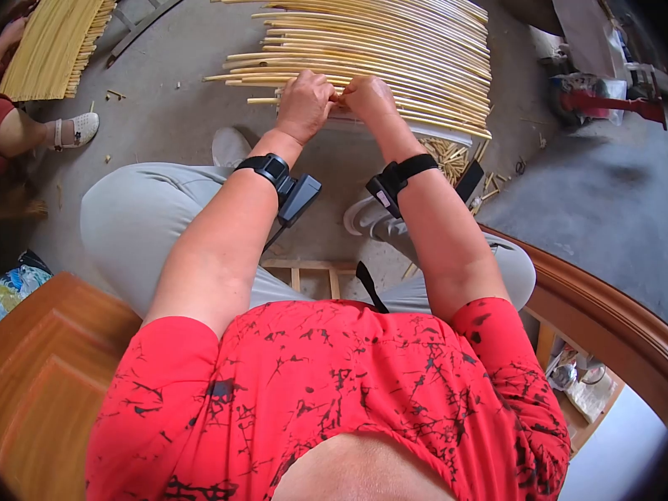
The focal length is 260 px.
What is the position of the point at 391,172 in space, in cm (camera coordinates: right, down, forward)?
(7.4, -9.9, 31.1)

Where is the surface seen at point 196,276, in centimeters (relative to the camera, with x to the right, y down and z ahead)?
(-12.0, 2.3, 20.2)

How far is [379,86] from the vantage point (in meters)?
0.299

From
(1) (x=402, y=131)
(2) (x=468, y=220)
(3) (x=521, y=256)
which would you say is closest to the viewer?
(2) (x=468, y=220)

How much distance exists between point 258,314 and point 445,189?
23.7cm

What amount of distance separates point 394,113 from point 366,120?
0.124 feet

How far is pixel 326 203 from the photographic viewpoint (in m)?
0.668

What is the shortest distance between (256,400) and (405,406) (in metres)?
0.105

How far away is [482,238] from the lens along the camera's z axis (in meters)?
0.260

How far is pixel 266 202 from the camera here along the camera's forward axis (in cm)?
28.5

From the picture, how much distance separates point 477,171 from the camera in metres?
0.748

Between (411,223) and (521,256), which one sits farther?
(521,256)

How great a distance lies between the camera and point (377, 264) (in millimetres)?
769

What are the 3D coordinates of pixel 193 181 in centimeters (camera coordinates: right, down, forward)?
(-17.9, -8.9, 28.4)

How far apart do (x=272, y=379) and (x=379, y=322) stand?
0.115m

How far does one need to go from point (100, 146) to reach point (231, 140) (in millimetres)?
431

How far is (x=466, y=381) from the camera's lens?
16.4cm

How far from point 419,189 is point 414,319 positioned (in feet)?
0.481

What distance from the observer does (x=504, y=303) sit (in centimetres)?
21.6

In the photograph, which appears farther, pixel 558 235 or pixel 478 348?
pixel 558 235

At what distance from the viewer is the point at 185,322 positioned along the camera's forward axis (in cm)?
16.1

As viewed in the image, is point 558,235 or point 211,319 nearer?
point 211,319

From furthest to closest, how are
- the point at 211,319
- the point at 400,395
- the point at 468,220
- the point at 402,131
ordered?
1. the point at 402,131
2. the point at 468,220
3. the point at 211,319
4. the point at 400,395
